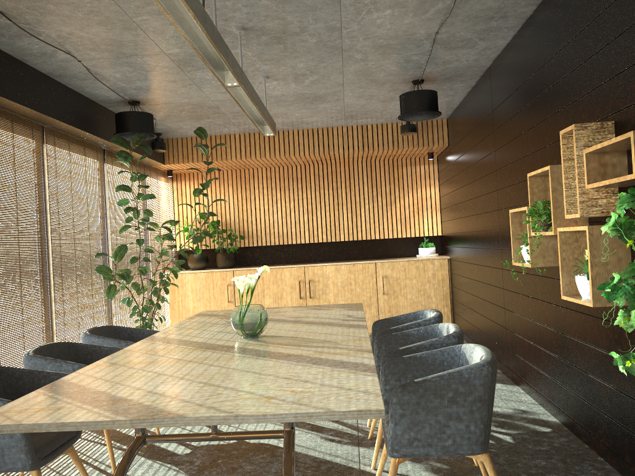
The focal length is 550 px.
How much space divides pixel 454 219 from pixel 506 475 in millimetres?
5444

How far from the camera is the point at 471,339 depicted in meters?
7.94

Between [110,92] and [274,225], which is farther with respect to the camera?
[274,225]

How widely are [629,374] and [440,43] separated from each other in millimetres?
3433

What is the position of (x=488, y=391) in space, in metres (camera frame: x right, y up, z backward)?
(0.93, -0.83, -2.99)

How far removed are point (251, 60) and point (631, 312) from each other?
438 centimetres

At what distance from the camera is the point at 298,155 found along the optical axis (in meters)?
8.93

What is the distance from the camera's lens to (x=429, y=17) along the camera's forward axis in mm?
4687

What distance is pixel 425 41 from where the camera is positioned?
5.28 meters

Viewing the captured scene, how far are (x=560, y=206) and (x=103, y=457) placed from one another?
4009 mm

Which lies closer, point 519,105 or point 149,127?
point 519,105

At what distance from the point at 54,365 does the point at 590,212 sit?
12.5 ft

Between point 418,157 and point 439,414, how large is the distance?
24.2 feet

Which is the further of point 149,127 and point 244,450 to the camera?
point 149,127

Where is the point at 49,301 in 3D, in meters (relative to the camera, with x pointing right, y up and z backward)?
(-2.84, -0.67, -5.83)

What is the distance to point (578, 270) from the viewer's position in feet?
12.4

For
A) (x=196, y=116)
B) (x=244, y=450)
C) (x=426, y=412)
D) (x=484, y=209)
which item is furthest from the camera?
(x=196, y=116)

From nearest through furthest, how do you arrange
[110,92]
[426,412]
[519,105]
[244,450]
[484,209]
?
[426,412] < [244,450] < [519,105] < [110,92] < [484,209]

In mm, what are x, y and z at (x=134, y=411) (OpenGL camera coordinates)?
(-807, -766, -2421)

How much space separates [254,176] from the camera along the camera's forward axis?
10.1 meters

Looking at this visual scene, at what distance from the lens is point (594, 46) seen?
3.61m

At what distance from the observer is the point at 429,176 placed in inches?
399

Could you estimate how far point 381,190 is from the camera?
401 inches
